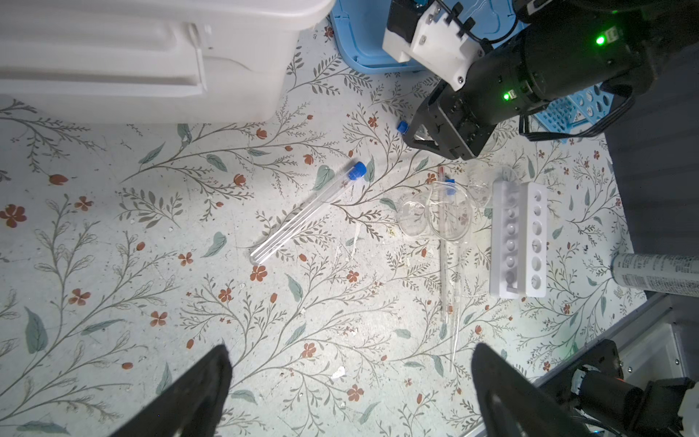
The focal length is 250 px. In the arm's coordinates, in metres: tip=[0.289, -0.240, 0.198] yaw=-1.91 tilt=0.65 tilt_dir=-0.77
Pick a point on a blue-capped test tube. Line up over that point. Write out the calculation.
Blue-capped test tube: at (343, 181)
Going straight down, the gripper lands at: (295, 289)
Error right in the picture ≈ 0.053 m
Error up in the picture ≈ 0.116 m
Picture right, in the arm's axes = (cos(yaw), sin(yaw)) = (cos(-1.91), sin(-1.91)) = (-0.333, -0.943)
Picture up, in the arm's axes = (-sin(yaw), cos(yaw)) = (0.943, -0.333)
Move = error right * picture right + error up * picture up = 0.053 * (-0.333, -0.943) + 0.116 * (0.943, -0.333) = (0.092, -0.089) m
New position = tip + move = (0.289, -0.240) + (0.092, -0.089) = (0.381, -0.329) m
Distance to move = sqrt(0.092^2 + (-0.089)^2) = 0.128 m
Lined up before the move (within 0.02 m)? 0.128 >= 0.02, so no
